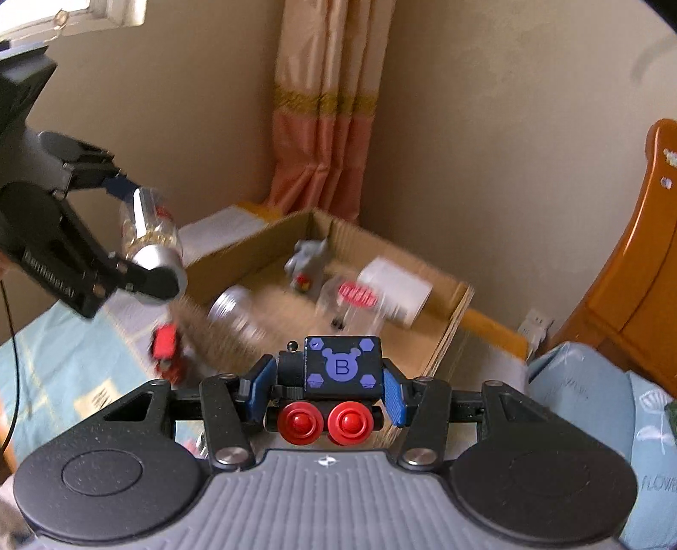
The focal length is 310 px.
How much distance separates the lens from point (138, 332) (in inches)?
12.26

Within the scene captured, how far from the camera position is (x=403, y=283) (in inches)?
15.25

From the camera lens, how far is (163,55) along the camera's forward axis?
43.7cm

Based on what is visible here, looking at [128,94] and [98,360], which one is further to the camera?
[128,94]

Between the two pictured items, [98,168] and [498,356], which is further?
[498,356]

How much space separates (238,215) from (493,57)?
76.7cm

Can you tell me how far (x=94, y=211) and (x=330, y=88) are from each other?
553 millimetres

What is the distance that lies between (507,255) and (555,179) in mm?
274

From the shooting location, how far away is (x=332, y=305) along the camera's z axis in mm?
327

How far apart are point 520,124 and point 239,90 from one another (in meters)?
0.711

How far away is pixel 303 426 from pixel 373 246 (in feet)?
1.115

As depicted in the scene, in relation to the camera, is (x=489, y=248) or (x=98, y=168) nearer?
(x=98, y=168)

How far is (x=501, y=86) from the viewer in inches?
25.85

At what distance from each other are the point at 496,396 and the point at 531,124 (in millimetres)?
856

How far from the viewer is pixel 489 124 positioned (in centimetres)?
72.6

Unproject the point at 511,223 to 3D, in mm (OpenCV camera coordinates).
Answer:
(494, -152, 806)

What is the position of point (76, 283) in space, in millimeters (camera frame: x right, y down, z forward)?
(-120, 2, 109)

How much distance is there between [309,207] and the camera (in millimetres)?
785

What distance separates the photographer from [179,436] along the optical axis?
23.5 centimetres

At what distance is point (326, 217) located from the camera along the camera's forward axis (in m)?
0.447

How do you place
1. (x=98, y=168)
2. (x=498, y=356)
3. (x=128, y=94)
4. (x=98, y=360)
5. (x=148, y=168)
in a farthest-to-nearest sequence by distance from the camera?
(x=148, y=168)
(x=128, y=94)
(x=498, y=356)
(x=98, y=360)
(x=98, y=168)

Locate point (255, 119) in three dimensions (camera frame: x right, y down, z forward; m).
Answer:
(-0.204, -0.395, 0.715)

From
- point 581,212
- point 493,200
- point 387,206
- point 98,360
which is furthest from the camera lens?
point 387,206
